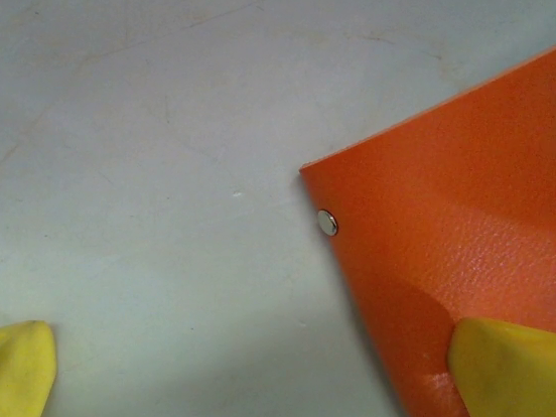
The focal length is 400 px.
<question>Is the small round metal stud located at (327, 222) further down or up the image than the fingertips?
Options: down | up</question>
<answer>up</answer>
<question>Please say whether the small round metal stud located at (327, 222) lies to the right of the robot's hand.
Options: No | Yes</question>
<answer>Yes</answer>
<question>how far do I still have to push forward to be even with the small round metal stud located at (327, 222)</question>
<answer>1.1 cm</answer>
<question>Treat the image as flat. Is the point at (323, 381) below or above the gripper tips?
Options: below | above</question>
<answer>below</answer>
